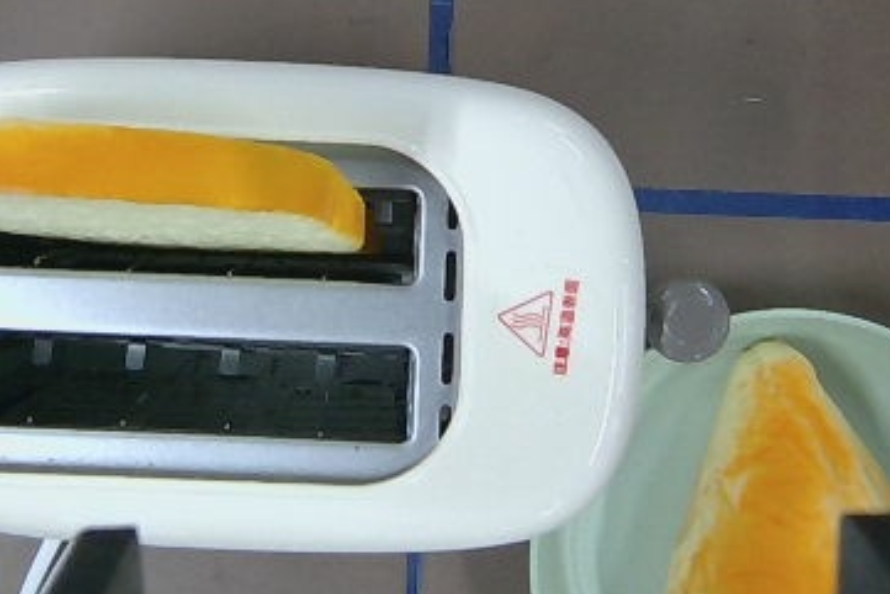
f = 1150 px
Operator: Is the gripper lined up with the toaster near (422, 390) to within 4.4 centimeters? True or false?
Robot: True.
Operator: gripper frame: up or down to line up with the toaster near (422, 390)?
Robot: Down.
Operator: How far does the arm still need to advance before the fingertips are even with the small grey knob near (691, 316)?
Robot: ~16.6 centimeters.
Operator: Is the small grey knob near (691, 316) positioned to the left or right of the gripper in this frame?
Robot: Right.
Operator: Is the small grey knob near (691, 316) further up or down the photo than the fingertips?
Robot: Up.
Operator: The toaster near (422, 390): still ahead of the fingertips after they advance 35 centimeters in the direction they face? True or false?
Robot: False.
